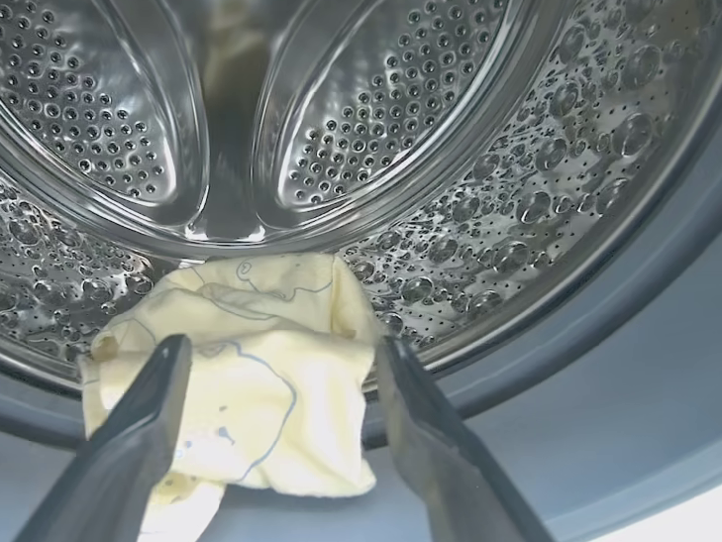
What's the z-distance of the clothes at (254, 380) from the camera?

16.0 centimeters.

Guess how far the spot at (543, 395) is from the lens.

19.6 centimeters.

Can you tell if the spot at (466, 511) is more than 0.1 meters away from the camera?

No.

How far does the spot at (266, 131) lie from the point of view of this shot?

41.8 centimeters.

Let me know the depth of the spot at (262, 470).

16.9 centimeters.

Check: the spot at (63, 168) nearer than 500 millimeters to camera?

Yes.

